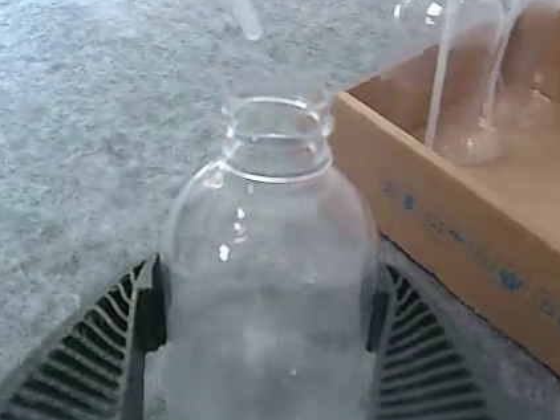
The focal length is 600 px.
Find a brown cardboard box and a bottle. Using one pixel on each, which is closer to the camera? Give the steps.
Brown cardboard box: at (535, 235), depth ≈ 19.7 cm
Bottle: at (270, 243), depth ≈ 11.1 cm
Compare the depths: 11.1 < 19.7
Closer to the camera: bottle
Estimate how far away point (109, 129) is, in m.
0.315
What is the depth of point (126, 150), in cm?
30.2
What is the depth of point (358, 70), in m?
0.363
